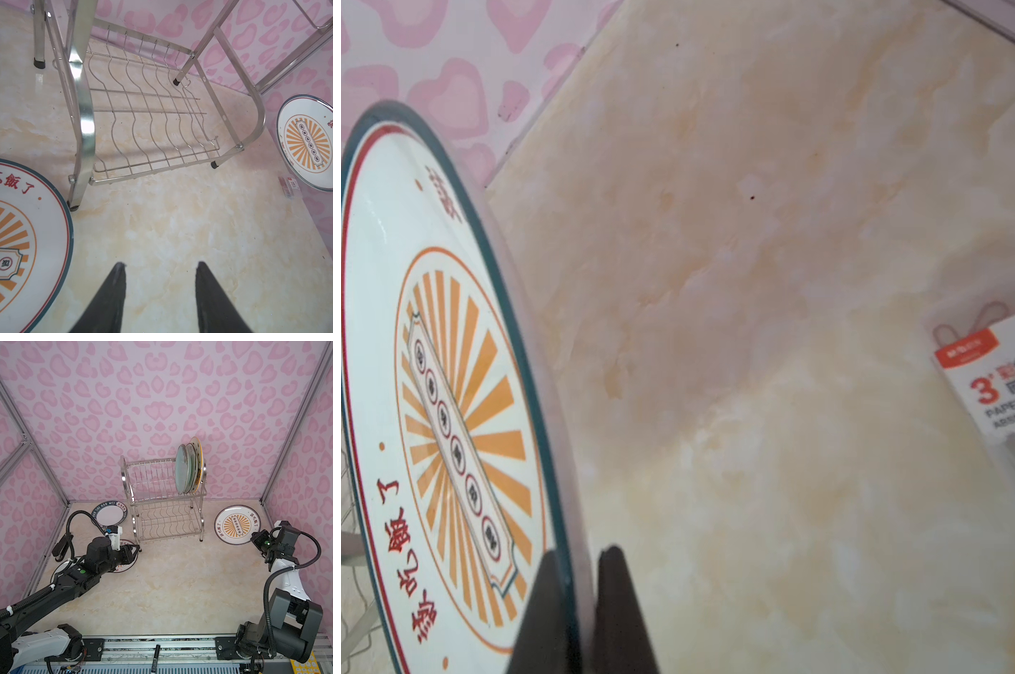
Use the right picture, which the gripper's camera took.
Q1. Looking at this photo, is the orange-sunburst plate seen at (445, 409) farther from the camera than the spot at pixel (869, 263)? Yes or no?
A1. No.

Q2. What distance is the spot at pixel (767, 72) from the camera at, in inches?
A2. I'd estimate 11.1 in.

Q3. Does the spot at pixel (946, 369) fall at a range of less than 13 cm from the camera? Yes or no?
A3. No.

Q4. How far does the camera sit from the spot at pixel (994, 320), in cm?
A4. Approximately 21.0 cm.

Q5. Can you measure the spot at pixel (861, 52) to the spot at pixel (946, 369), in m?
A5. Just about 0.156 m.

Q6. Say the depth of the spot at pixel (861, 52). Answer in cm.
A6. It's about 25.6 cm away.

